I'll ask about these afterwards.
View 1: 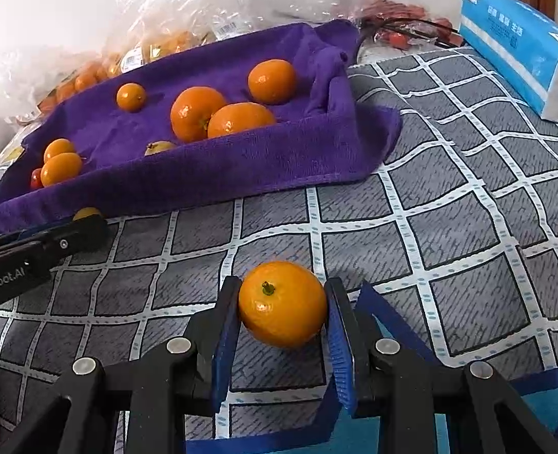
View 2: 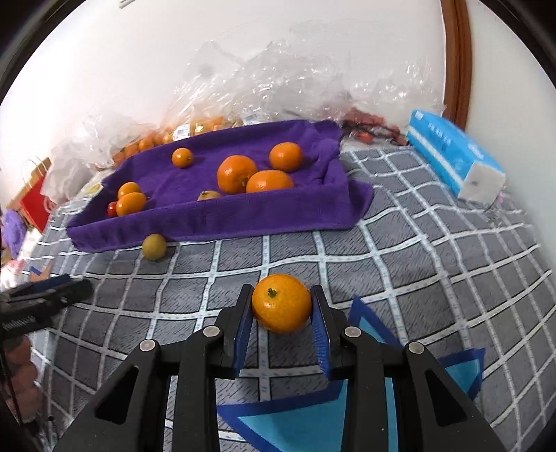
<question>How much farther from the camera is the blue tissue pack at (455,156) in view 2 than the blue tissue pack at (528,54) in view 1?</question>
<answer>2.3 centimeters</answer>
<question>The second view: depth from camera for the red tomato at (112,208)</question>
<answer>20.9 centimeters</answer>
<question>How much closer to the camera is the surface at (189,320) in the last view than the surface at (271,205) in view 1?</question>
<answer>4.3 centimeters</answer>
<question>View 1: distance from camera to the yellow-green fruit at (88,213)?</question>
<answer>17.9 centimeters</answer>
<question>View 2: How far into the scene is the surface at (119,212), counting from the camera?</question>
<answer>19.8 centimeters</answer>
